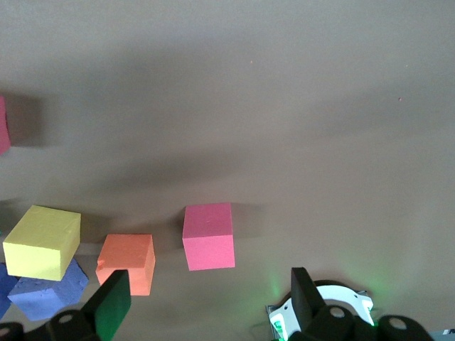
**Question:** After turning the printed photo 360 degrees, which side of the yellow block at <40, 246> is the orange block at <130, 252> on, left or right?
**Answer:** Right

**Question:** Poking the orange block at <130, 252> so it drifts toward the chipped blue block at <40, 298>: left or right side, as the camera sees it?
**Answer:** Right

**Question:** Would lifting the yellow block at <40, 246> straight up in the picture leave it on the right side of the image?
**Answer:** No

